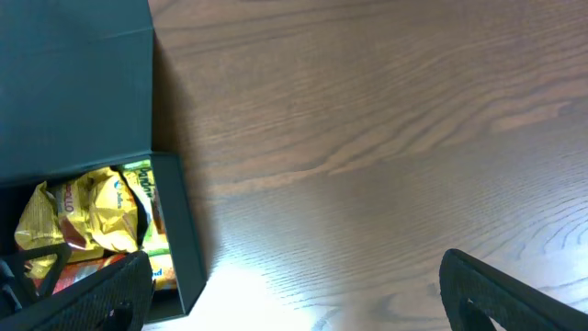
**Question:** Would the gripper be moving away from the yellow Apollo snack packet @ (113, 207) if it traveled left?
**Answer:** no

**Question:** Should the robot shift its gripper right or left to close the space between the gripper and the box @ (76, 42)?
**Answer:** left

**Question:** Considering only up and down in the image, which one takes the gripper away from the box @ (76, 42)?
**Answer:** down

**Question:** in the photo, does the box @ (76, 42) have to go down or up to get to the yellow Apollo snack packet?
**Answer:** down

